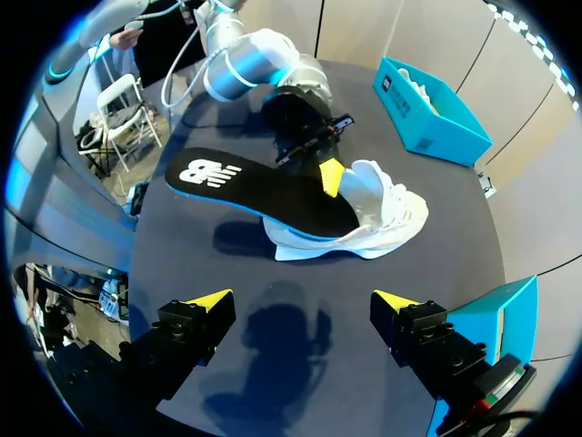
- The spot at pixel (341, 63) or the spot at pixel (170, 317), farther from camera?
- the spot at pixel (341, 63)
- From the camera, how far is the spot at pixel (211, 117)? Answer in cm.
- 42.5 centimeters
- What's the camera's distance to the spot at pixel (360, 307)? Answer in cm.
- 28.6 centimeters
- As seen in the photo, which lies farther from the camera: the spot at pixel (345, 238) or the spot at pixel (415, 240)?
- the spot at pixel (415, 240)
- At what distance from the camera does the spot at pixel (241, 230) appear? Answer in cm.
- 31.8 centimeters
- Can you estimate how far the spot at pixel (170, 317) is from the spot at pixel (341, 63)? Answer in cm.
- 98.9 centimeters
- How far does the spot at pixel (360, 307) sit from the spot at pixel (211, 117)? Answer in cm.
- 57.0 centimeters
